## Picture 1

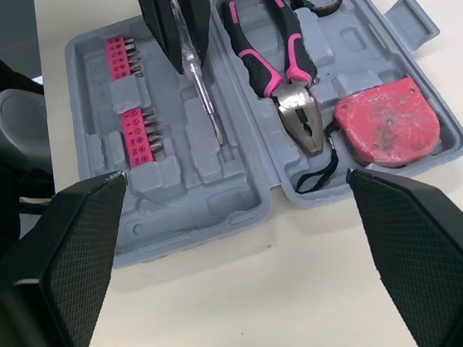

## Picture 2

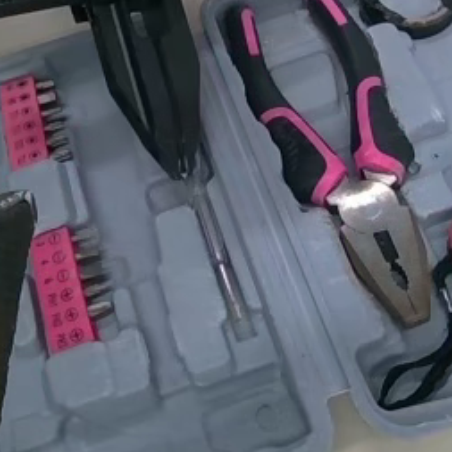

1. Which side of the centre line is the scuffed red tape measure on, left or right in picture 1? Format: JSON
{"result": "right"}
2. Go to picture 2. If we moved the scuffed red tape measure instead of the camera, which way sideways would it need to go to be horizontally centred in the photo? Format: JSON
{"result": "right"}
